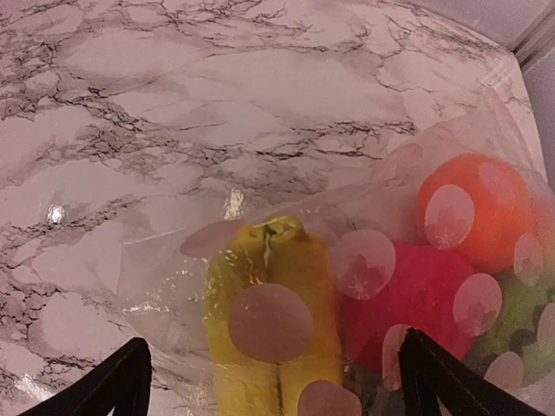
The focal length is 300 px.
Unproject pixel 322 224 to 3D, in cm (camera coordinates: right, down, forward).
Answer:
(3.2, 1.1, 18.4)

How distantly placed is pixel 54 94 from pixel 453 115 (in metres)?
0.341

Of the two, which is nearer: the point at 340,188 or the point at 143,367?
the point at 143,367

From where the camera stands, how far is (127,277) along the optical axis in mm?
166

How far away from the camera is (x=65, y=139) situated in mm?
185

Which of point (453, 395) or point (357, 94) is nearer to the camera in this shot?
point (453, 395)

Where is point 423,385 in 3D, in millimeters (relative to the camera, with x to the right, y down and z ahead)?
(52, 61, 80)

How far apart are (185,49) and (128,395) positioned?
232 mm

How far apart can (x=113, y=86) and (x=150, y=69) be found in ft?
0.106

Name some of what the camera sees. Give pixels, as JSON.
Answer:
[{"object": "yellow banana", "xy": [269, 312]}, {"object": "orange ball", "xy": [473, 208]}, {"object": "green vegetable", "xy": [520, 325]}, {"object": "bag", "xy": [273, 381]}, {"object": "red fruit", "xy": [408, 299]}]

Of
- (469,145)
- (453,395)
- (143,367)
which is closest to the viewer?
(453,395)

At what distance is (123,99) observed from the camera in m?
0.197

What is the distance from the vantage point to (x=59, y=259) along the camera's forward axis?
164 millimetres

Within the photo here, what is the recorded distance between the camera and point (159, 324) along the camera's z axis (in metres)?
0.160

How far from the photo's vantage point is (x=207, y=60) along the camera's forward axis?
0.210 m

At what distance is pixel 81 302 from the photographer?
15.9 cm

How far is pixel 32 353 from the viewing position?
0.144 meters

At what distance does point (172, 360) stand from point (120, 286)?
0.055 m
